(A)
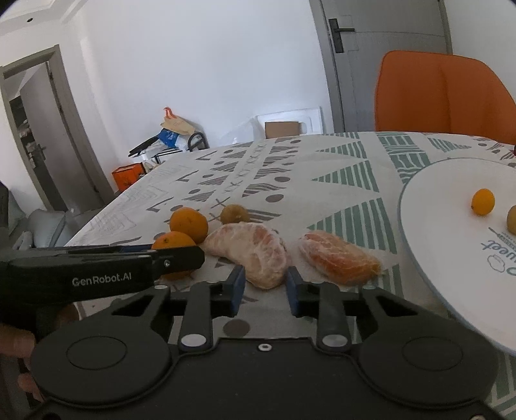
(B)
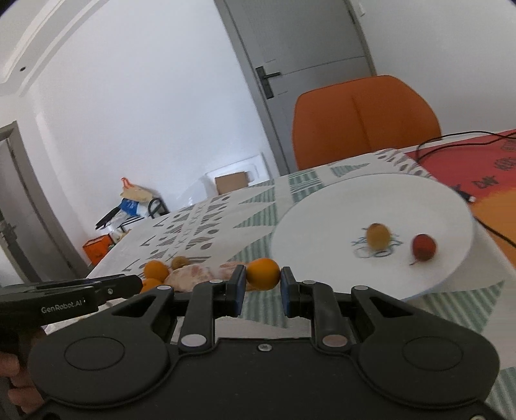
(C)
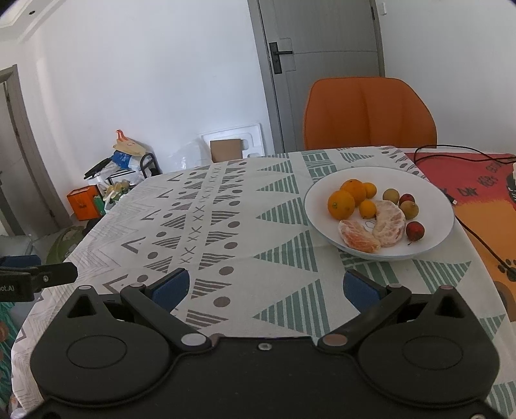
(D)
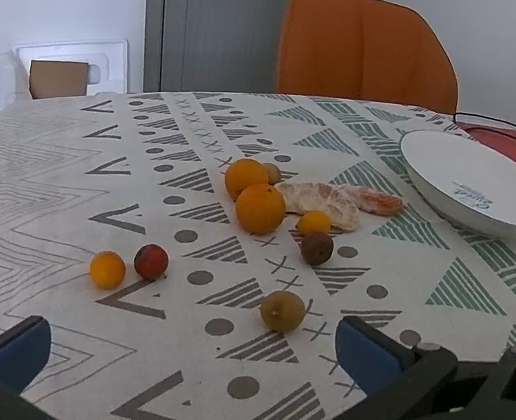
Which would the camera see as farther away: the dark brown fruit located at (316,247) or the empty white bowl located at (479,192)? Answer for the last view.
the empty white bowl
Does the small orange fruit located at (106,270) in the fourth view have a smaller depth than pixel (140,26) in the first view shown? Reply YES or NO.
YES
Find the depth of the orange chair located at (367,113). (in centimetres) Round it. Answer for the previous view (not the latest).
73 centimeters
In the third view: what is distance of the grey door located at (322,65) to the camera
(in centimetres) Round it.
140 centimeters
